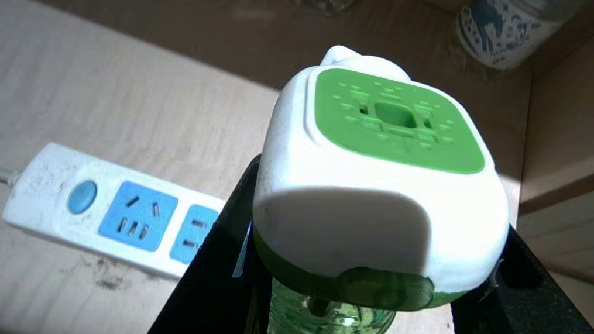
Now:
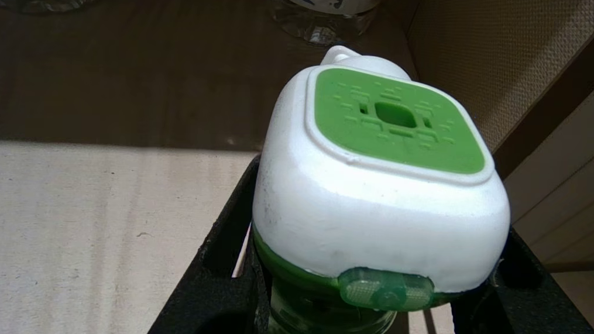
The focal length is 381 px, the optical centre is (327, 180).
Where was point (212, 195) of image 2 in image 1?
hidden
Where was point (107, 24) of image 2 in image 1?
[344, 21]
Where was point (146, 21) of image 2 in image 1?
[368, 23]
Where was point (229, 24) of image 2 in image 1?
[421, 38]
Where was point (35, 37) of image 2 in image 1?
[302, 22]
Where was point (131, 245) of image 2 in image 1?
hidden
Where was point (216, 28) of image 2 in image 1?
[412, 40]
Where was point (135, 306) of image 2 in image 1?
hidden
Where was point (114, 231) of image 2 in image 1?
hidden
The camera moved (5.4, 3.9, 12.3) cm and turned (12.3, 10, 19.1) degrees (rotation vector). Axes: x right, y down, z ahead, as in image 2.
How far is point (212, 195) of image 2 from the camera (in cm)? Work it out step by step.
In image 1: hidden, so can't triangulate
Estimated depth ≈ 18.9 cm
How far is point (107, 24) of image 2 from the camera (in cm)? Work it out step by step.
In image 1: (344, 21)
Lens distortion: small
Corrected for the turn = (344, 21) rotated by (-12.3, -10, -19.1) degrees = (241, 121)
Shift in x = 241 - 107 = 134 px
Pixels from centre = 241 - 327 = -86 px
Depth = (focal length * move right - pixels from centre * move ahead) / shift = (381 * 5.4 - (-86) * 12.3) / 134 = (2057.4 - (-1057.8)) / 134 = 3115.2 / 134 = 23.2 cm
